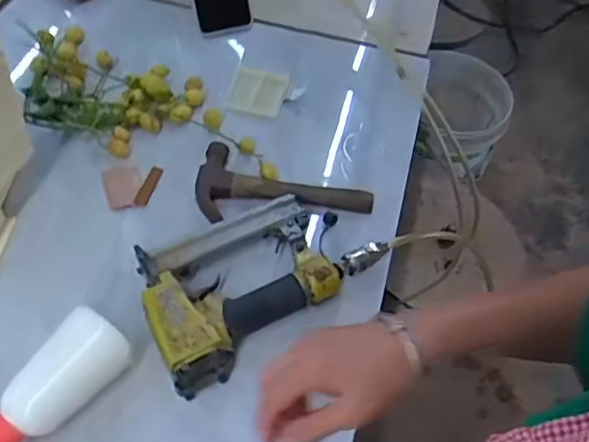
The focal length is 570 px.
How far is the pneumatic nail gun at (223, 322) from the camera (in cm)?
53.4
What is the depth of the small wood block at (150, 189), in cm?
61.5
